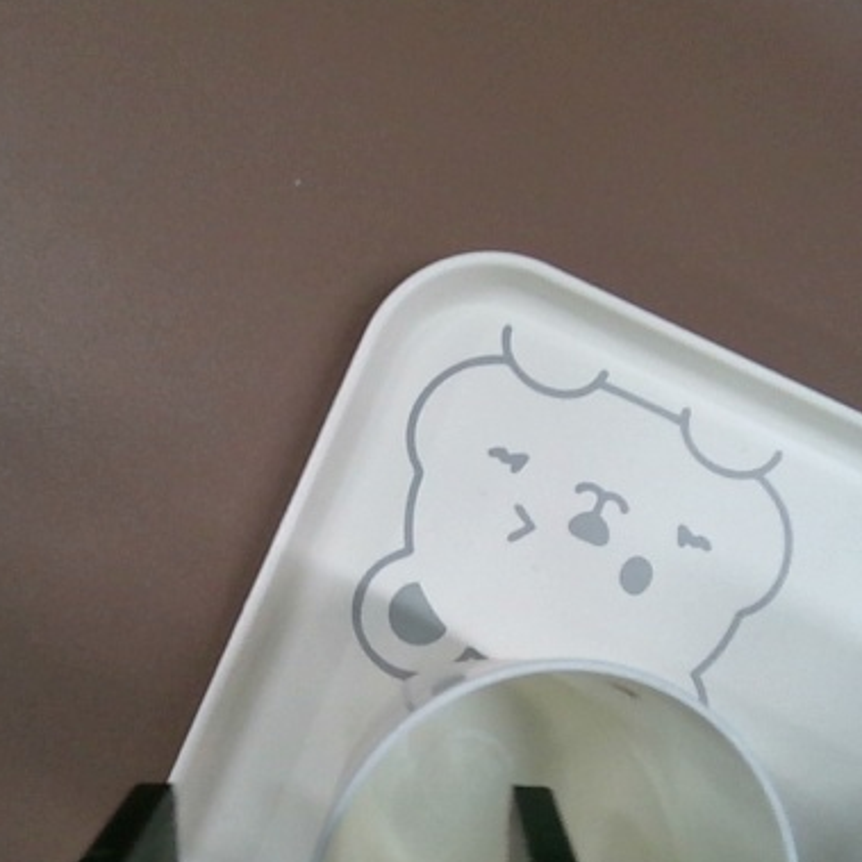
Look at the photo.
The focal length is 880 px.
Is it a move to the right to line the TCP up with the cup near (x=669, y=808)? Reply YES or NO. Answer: YES
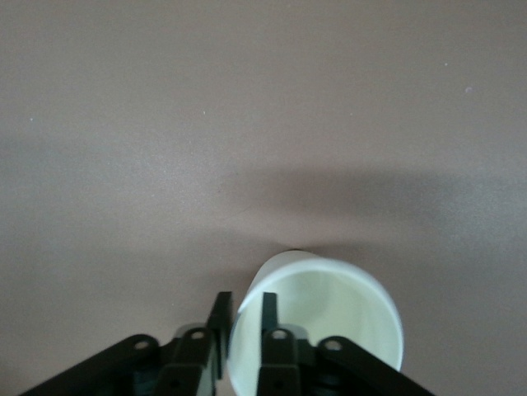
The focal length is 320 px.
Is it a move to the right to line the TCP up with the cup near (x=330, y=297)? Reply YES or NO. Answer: YES
